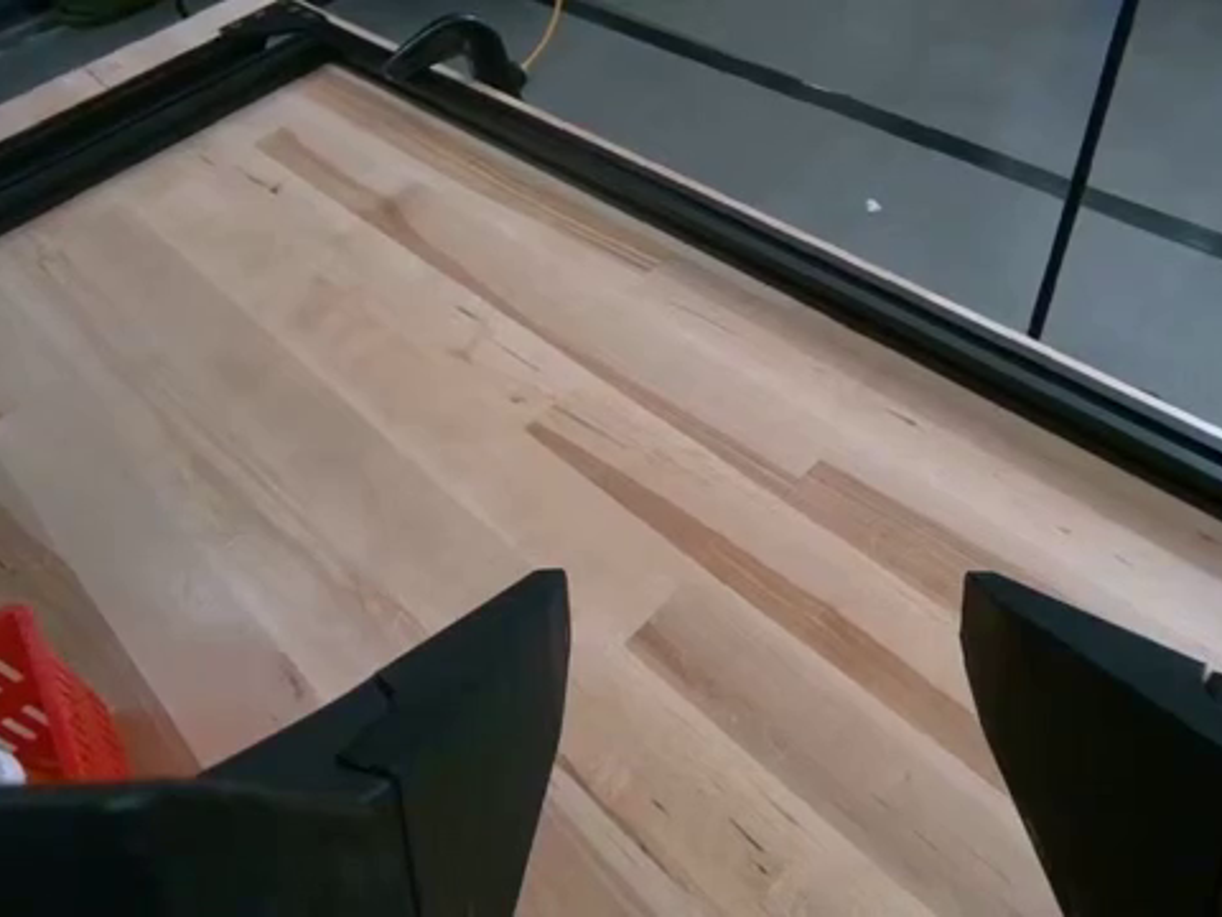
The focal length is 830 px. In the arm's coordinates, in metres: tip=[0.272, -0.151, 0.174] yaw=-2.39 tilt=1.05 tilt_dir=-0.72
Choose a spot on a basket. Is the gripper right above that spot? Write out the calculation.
Basket: at (31, 711)
Spot straight below the gripper: (830, 901)
Offset right in the image: about -0.247 m
Offset up in the image: about 0.046 m
Image right, in the arm's axes = (cos(yaw), sin(yaw)) = (cos(-2.39), sin(-2.39)) = (-0.731, -0.683)
Image up, in the arm's axes = (-sin(yaw), cos(yaw)) = (0.683, -0.731)
Move = offset right * image right + offset up * image up = -0.247 * (-0.731, -0.683) + 0.046 * (0.683, -0.731) = (0.212, 0.135) m
Goal = tip + move = (0.272, -0.151) + (0.212, 0.135) = (0.484, -0.016) m
Distance to move = sqrt(0.212^2 + 0.135^2) = 0.251 m
Lined up (within 0.02 m)? 0.251 >= 0.02, so no
